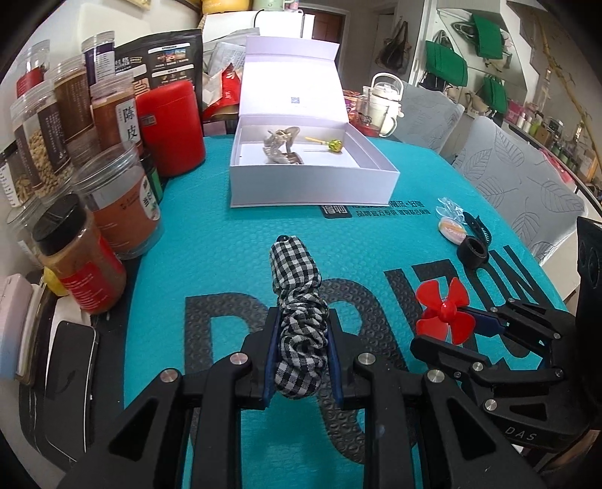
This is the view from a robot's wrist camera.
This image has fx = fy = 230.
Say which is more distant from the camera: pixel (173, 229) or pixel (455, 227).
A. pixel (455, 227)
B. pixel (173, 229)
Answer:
A
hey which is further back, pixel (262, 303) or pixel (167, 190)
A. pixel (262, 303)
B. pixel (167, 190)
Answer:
B
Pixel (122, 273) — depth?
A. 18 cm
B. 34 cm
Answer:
A
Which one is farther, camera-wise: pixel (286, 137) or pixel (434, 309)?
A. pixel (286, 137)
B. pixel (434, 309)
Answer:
A
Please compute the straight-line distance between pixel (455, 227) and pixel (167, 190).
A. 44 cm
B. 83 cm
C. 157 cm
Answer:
A
